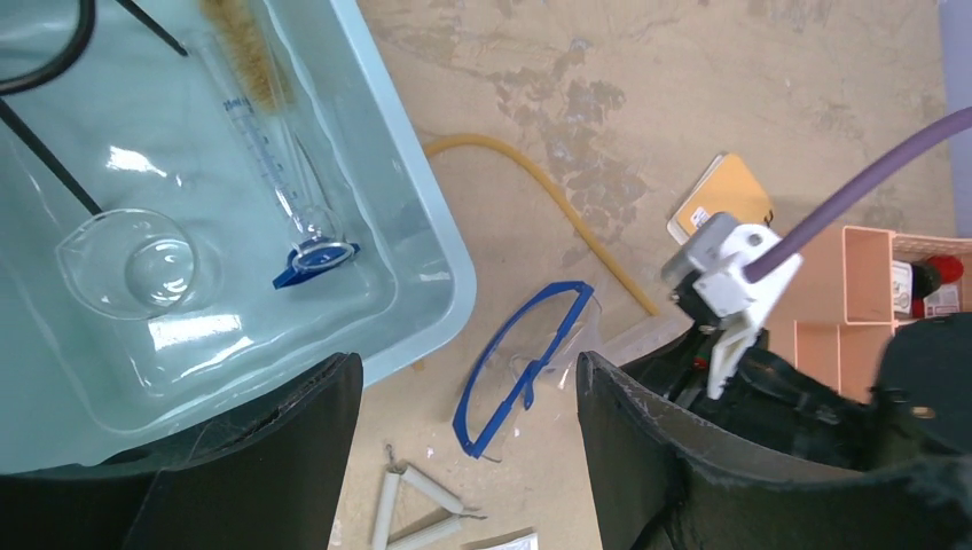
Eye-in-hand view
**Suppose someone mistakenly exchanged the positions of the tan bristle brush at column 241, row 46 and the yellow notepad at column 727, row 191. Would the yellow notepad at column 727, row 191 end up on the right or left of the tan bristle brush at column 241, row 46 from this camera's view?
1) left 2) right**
1)

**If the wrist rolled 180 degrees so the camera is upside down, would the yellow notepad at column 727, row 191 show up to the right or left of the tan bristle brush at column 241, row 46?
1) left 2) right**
1)

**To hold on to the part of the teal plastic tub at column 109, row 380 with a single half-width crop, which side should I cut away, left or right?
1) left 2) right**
2)

